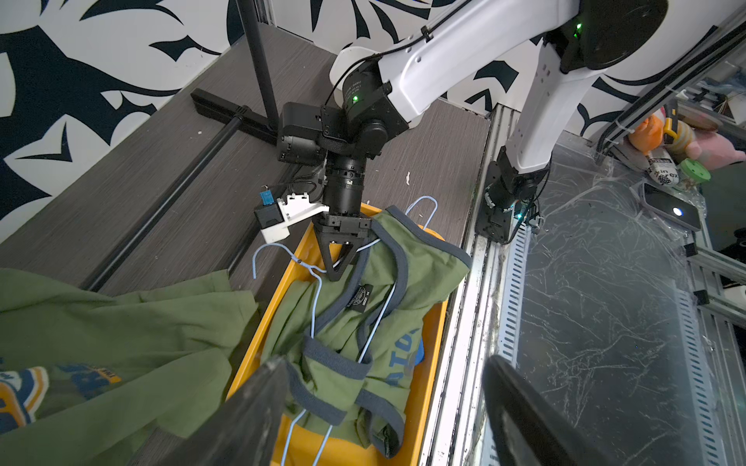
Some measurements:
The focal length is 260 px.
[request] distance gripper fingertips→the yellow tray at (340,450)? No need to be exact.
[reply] The yellow tray is 37 centimeters away.
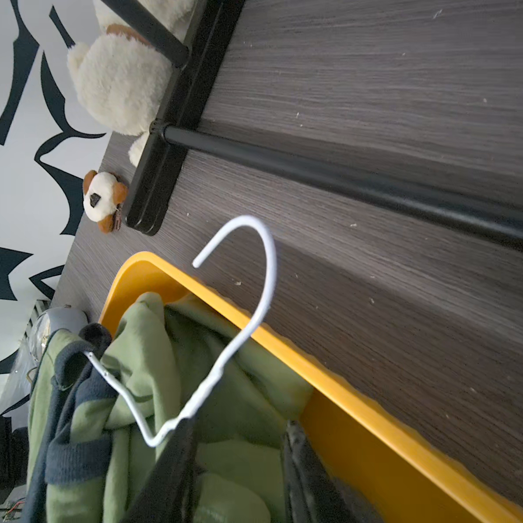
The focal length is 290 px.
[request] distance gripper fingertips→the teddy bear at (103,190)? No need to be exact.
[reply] The teddy bear at (103,190) is 43 centimeters away.
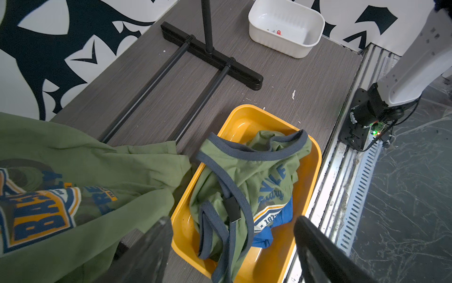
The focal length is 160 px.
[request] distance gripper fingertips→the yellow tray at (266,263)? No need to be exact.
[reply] The yellow tray is 35 centimeters away.
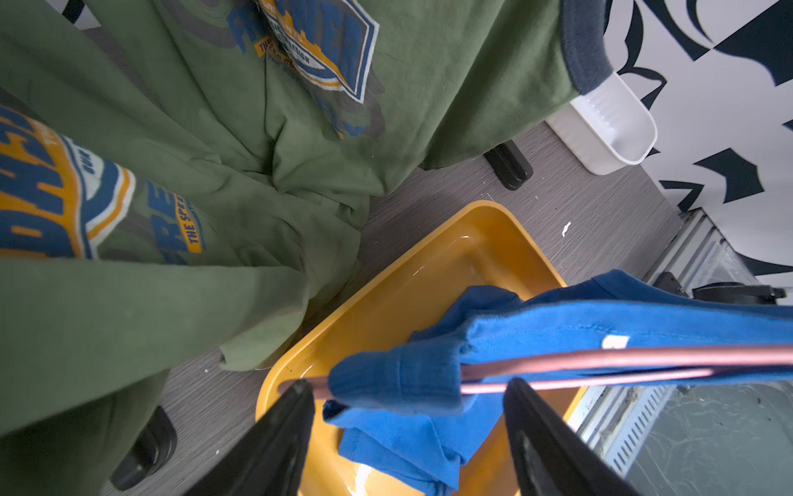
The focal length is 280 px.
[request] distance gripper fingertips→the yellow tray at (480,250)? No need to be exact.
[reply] The yellow tray is 34 centimeters away.
